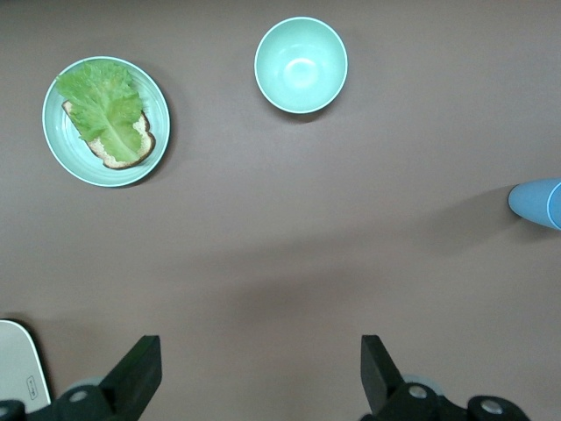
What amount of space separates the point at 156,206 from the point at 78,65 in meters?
0.249

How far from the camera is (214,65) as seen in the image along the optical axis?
54.5cm

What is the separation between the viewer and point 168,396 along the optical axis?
614 mm

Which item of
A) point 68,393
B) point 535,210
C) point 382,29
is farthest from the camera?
point 382,29

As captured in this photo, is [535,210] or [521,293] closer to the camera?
[535,210]

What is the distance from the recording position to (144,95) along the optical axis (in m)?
0.544

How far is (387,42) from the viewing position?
0.539 meters

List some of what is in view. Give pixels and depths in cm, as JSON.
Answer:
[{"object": "green plate", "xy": [57, 149], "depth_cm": 54.4}, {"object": "green bowl", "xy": [300, 66], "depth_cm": 53.7}]

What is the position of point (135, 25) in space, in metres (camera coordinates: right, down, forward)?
(-0.236, -0.301, 0.538)

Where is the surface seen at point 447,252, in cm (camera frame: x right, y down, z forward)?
(28.1, 6.5, 57.9)

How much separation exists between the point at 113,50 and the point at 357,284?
55.8 centimetres

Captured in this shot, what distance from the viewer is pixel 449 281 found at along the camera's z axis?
23.04 inches

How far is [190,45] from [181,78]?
5.4cm

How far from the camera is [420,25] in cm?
53.5

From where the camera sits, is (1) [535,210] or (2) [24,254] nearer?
(1) [535,210]

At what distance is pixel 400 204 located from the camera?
57.0 centimetres

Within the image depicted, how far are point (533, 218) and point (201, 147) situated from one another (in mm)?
532

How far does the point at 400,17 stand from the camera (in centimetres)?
53.4
